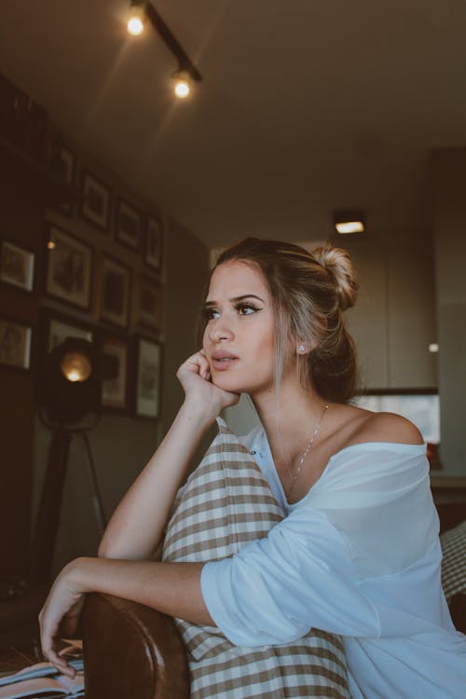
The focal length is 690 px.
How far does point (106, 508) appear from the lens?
14.8 ft

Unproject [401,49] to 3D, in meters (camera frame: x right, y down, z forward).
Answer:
(0.77, -1.37, 3.15)

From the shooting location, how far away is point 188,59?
318 centimetres

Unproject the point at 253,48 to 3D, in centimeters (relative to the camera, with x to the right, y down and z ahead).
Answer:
(10, -137, 313)

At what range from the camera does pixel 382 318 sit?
572cm

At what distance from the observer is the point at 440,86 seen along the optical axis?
3.49m

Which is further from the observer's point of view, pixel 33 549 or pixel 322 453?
pixel 33 549

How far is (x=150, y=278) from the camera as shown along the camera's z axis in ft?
16.8

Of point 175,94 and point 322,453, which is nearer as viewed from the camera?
point 322,453

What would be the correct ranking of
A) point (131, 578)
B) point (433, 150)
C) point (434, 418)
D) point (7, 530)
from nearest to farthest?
1. point (131, 578)
2. point (7, 530)
3. point (433, 150)
4. point (434, 418)

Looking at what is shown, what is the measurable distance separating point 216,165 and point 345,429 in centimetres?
341

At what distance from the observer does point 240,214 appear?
17.8ft

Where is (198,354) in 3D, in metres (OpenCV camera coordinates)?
(-0.08, 0.01, 1.63)

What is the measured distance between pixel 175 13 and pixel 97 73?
670 mm

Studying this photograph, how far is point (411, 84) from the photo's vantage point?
347 centimetres

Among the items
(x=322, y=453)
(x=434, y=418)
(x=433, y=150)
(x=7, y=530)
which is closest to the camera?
(x=322, y=453)

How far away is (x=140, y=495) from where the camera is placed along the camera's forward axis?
1.31 m

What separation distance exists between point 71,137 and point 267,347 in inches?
122

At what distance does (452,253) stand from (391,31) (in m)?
1.62

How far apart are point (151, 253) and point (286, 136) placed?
153 centimetres

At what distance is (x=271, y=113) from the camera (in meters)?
3.77

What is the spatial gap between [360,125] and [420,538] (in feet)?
10.5

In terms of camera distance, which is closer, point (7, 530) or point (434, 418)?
point (7, 530)
